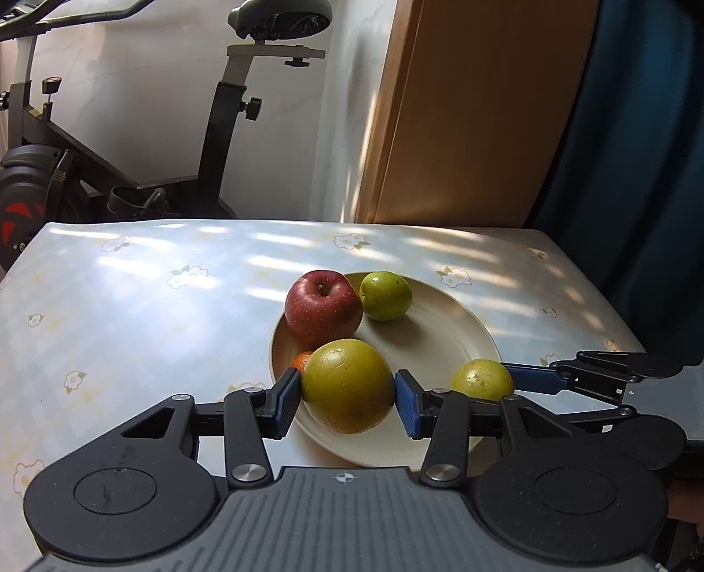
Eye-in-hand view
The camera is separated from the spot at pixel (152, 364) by 9.4 in.
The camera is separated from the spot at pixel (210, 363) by 9.9 in.
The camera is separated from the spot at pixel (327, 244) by 15.7 in.
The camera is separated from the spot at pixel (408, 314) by 12.6 in.
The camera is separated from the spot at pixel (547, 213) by 20.9 in.
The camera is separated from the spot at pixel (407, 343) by 11.6 in.
